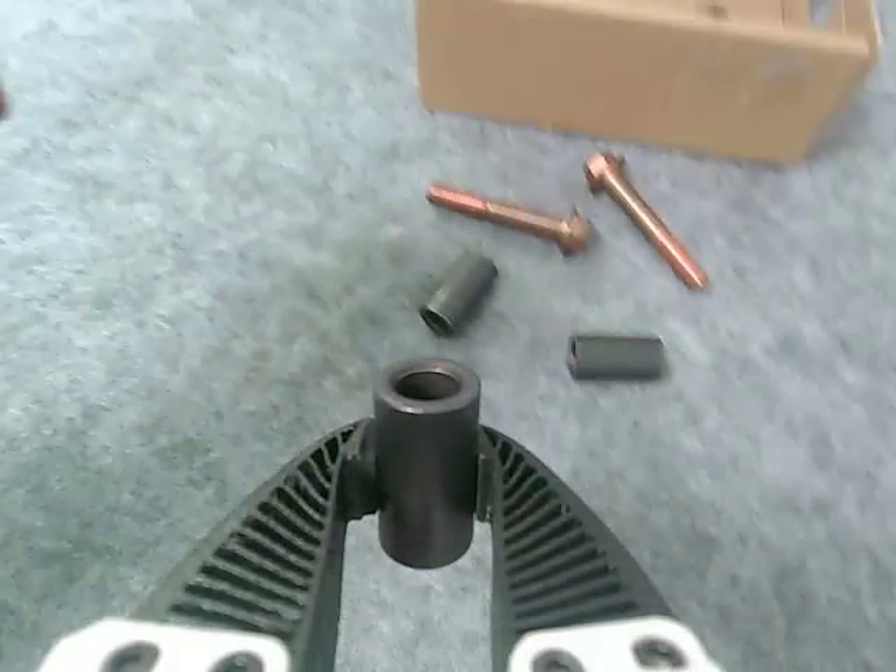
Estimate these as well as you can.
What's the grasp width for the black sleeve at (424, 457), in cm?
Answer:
1.9 cm
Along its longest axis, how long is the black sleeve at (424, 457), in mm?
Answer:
42 mm
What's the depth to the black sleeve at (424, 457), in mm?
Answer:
111 mm
